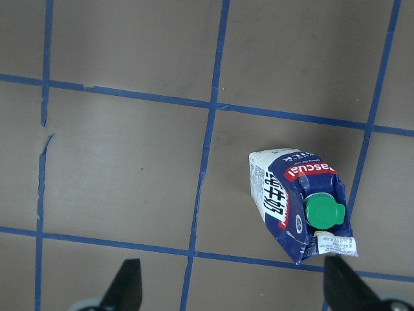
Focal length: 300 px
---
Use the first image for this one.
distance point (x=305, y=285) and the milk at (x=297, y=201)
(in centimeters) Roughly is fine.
~29 cm
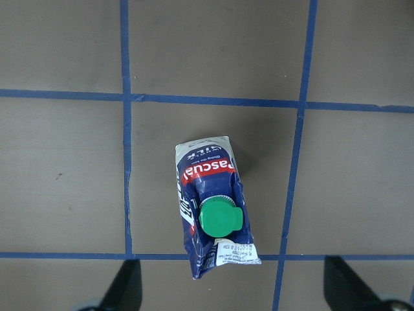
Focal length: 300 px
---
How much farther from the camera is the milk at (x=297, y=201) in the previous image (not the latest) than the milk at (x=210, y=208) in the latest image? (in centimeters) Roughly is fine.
4 cm
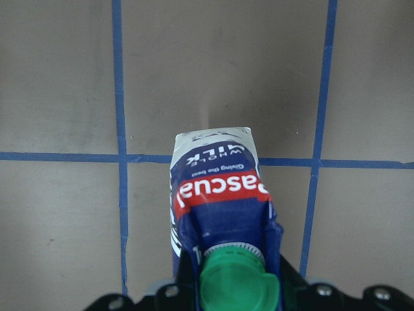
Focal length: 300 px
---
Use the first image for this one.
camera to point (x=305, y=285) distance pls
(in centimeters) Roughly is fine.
~50 cm
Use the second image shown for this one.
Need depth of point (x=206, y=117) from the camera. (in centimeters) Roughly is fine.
~41 cm
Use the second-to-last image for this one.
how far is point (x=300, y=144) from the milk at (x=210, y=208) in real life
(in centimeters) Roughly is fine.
~23 cm
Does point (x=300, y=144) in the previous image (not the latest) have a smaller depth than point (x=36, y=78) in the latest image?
no
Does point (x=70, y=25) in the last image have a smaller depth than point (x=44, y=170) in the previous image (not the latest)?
yes
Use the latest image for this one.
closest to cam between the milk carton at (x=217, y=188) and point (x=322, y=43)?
the milk carton at (x=217, y=188)
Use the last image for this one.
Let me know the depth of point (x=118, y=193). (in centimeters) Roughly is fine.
~37 cm
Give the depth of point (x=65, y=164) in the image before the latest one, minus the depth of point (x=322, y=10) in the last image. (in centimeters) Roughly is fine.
8 cm
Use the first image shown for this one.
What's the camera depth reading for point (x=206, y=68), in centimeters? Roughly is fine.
~43 cm
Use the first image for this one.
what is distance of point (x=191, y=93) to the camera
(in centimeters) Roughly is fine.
~44 cm
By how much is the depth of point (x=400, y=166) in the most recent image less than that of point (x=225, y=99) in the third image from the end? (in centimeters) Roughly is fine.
6 cm
